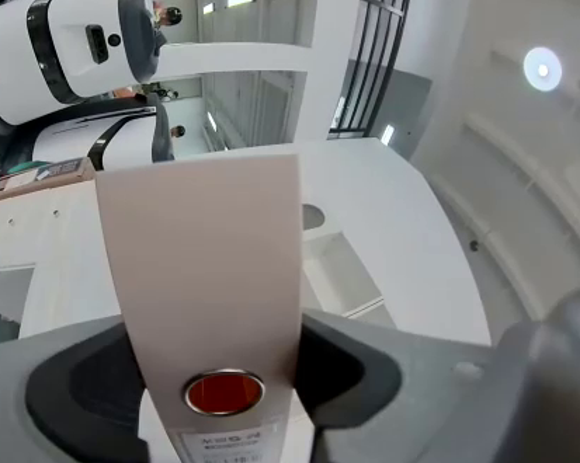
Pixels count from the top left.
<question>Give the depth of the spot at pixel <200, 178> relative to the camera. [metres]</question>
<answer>0.067 metres.</answer>
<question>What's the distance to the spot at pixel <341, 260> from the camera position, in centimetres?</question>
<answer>126.3 centimetres.</answer>
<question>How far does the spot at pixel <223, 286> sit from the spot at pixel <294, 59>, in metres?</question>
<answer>2.157 metres.</answer>
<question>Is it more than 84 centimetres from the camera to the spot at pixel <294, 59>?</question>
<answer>Yes.</answer>
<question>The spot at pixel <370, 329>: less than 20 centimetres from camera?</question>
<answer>Yes.</answer>
